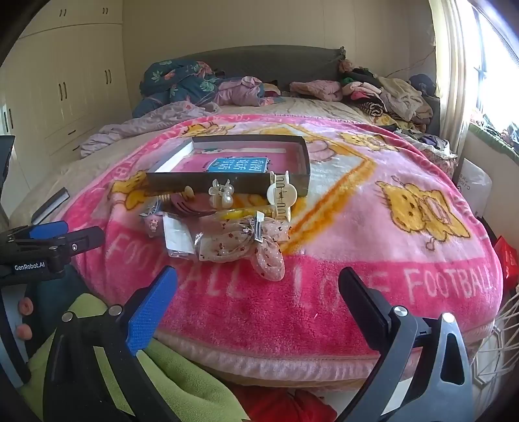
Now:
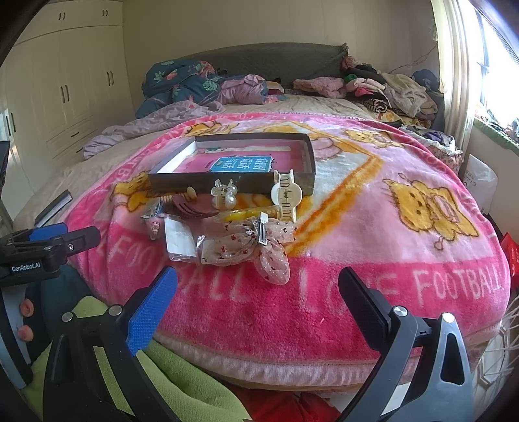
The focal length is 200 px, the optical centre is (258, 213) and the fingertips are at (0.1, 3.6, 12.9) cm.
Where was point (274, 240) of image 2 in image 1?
[269, 238]
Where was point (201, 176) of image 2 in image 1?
[198, 175]
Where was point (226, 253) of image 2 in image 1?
[224, 250]
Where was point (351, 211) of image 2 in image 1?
[344, 212]
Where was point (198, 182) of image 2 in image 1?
[196, 182]
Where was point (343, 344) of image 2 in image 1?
[336, 340]
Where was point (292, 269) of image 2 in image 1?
[287, 266]
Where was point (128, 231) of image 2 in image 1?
[126, 229]
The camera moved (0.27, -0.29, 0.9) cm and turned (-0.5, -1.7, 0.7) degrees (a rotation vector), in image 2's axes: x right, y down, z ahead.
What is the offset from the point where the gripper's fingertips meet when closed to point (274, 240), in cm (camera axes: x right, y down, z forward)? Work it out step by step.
In image 1: (269, 238)
Lens distortion: small
Without the rotation = (269, 238) rotated by (0.5, 1.7, -0.7) degrees = (275, 236)
Disparity in y = 236 − 240 = -4 px, too small to triangulate
Depth by eye ≈ 22.0 cm
Right of the camera = (x − centre x) × depth / focal length = (274 − 258) × 22.0 / 200 = 1.8 cm
Down from the camera = (y − centre y) × depth / focal length = (240 − 213) × 22.0 / 200 = 3.0 cm
Offset = (right, down, depth) − fingertips = (1.8, 3.0, 22.0) − (0.1, 3.6, 12.9) = (1.7, -0.6, 9.1) cm
Between the fingers? no
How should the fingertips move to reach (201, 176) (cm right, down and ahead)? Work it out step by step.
In image 1: (198, 175)
Lens distortion: small
Without the rotation = (198, 175) rotated by (0.5, 1.7, -0.7) degrees = (204, 174)
Disparity in x = 204 − 201 = 3 px, too small to triangulate
Depth by eye ≈ 31.2 cm
Right of the camera ≈ -9.2 cm
Down from the camera ≈ -6.0 cm
Offset = (right, down, depth) − fingertips = (-9.2, -6.0, 31.2) − (0.1, 3.6, 12.9) = (-9.3, -9.6, 18.3) cm
Between the fingers? no
